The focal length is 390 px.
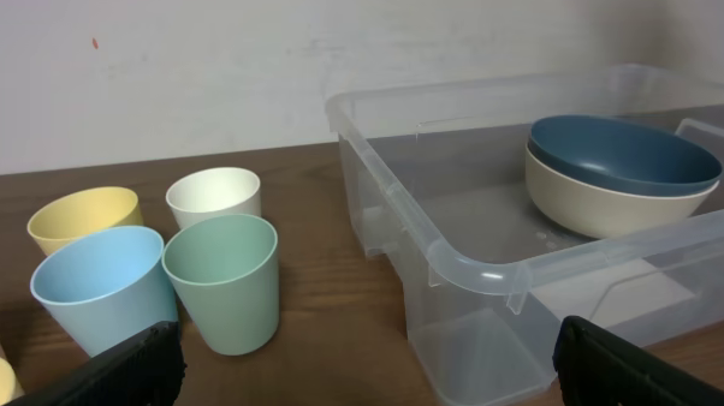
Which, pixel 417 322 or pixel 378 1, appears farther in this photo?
pixel 378 1

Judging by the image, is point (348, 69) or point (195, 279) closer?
point (195, 279)

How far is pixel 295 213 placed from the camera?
1.486ft

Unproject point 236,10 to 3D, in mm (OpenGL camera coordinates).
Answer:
(-163, 250, -500)

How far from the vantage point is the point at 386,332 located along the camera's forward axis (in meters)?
0.306

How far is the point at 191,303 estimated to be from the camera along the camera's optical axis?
24.9cm

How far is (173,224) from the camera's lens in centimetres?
43.8

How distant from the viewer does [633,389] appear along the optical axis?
6.4 centimetres

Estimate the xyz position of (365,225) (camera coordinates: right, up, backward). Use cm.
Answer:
(0.3, -2.1, -37.0)

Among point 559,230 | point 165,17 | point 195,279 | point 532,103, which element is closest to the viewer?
point 195,279

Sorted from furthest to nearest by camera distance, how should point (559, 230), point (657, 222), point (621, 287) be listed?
point (559, 230) → point (657, 222) → point (621, 287)

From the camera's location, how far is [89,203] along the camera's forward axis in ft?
1.093

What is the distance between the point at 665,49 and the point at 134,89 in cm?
81.2

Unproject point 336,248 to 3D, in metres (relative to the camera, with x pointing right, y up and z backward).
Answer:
(-0.026, -0.046, -0.396)

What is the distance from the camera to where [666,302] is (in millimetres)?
242

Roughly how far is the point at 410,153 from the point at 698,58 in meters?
0.580

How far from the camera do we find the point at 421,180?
0.438 metres

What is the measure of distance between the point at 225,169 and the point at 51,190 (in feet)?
1.076

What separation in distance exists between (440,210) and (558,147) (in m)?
0.149

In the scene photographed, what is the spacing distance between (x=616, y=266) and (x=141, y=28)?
57.0 cm

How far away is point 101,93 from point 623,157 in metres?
0.658

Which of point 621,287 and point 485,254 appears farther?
point 485,254

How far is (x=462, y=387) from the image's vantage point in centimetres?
22.9
